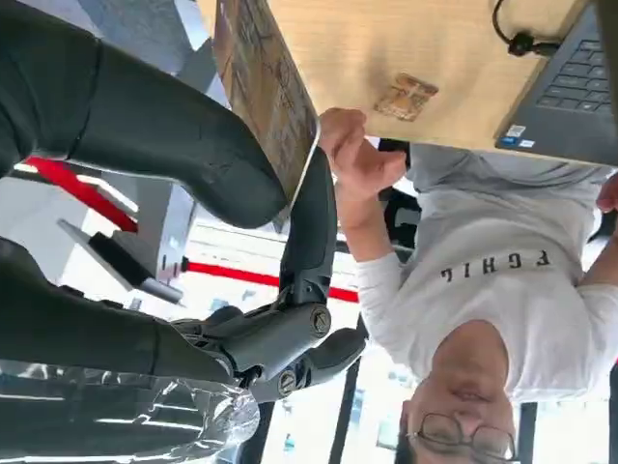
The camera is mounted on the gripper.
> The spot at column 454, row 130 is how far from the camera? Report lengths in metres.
about 0.602m
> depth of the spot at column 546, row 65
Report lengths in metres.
about 0.438m
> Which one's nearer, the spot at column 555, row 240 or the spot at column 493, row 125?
the spot at column 493, row 125
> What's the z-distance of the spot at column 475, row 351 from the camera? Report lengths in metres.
about 0.683m
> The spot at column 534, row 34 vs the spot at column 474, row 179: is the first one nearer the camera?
yes
